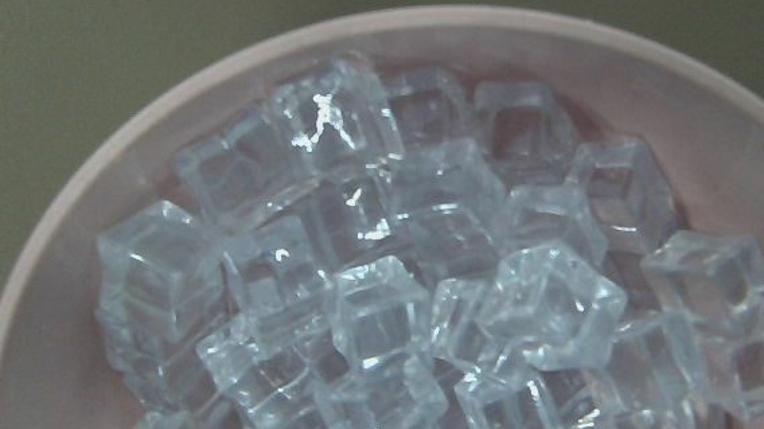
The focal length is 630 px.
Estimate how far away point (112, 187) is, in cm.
12.9
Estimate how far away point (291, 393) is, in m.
0.161
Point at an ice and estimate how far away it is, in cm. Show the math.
Pixel: (527, 136)
Edges: (524, 82), (527, 182)
Size in pixels = sqrt((527 - 524)^2 + (182 - 82)^2) = 100 px
Physical size ≈ 2.5 cm
Depth = focal length * physical size / size in pixels = 630 * 2.5 / 100 = 15.8 cm
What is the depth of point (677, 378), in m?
0.161
